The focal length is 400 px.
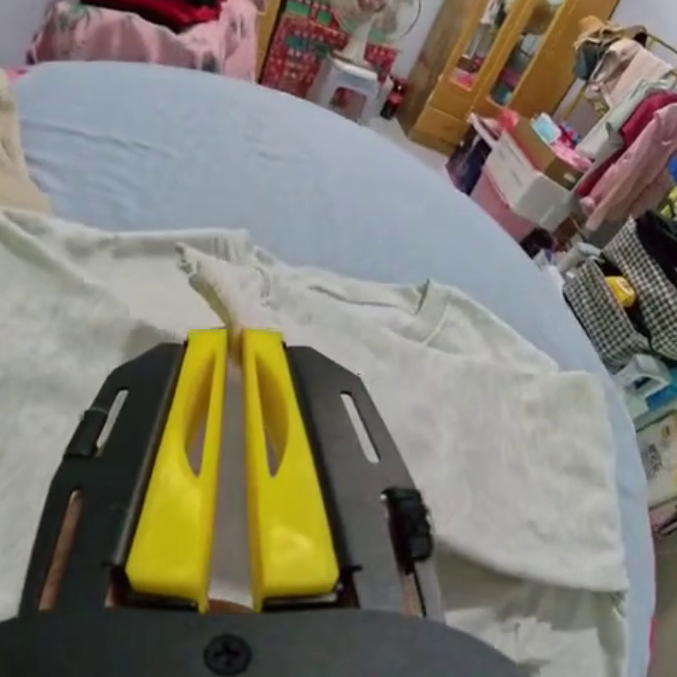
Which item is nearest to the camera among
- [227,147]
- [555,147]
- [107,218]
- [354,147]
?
[107,218]

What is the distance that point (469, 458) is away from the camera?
31.0cm

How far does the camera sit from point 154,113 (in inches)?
17.42

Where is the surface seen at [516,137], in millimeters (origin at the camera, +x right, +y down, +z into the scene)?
(1045, -1078, 2030)

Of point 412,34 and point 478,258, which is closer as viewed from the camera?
point 478,258

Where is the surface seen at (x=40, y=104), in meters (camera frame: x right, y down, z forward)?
(-0.370, -0.321, 0.375)

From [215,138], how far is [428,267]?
30.1 centimetres

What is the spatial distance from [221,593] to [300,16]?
262.5cm

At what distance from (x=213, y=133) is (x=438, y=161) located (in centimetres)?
263.2

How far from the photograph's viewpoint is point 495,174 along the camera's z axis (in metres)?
2.188

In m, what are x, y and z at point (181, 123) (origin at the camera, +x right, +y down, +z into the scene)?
(-0.188, -0.283, 0.449)

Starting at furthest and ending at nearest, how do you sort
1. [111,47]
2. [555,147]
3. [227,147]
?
[555,147] > [111,47] > [227,147]

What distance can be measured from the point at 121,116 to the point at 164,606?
21.56 inches

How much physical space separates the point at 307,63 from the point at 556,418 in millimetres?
2470

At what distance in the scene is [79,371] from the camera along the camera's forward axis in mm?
213

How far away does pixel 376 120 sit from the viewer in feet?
8.953

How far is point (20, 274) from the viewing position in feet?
0.683

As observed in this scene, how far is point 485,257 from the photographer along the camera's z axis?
529mm

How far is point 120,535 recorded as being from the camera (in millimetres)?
58

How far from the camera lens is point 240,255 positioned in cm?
33.5

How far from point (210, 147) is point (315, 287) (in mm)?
237
